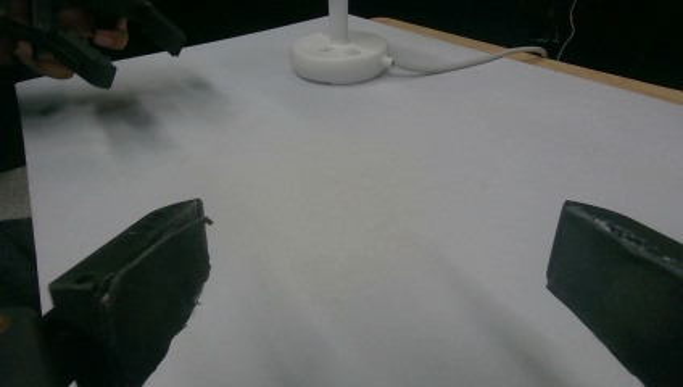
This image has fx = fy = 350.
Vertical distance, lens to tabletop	16 cm
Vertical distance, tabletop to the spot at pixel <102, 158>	0 cm
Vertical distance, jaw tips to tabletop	8 cm
